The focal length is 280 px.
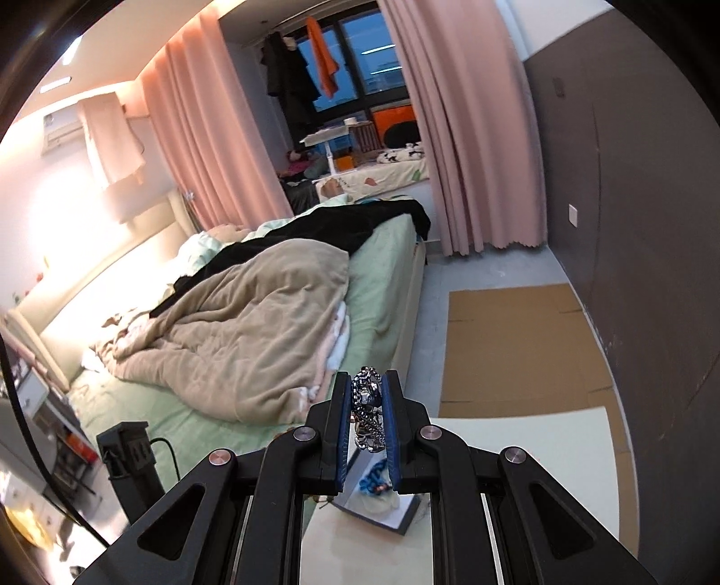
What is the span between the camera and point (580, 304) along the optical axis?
102.2 centimetres

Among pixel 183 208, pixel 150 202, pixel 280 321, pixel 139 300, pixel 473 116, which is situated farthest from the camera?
pixel 183 208

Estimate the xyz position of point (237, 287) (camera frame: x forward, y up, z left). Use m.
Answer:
(0.769, 0.068, 0.378)

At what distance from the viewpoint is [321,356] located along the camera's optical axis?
1.929 feet

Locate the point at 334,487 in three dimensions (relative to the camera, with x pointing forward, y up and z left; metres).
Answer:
(0.065, -0.048, 0.008)

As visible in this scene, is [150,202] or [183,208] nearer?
[150,202]

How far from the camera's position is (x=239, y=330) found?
671mm

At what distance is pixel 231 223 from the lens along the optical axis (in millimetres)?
2003

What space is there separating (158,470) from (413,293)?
1.073 m

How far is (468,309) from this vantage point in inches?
50.17

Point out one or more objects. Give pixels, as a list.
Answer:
- bunched silver chain necklace (367, 401)

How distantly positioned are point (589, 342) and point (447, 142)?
118.7cm

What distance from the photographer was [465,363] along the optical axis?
3.368 feet

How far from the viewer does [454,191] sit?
137.9cm

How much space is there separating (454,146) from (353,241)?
82.2 centimetres

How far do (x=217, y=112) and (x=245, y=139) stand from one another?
0.350m

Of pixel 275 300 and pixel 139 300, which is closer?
pixel 275 300

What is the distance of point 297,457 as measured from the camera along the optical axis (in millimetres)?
68
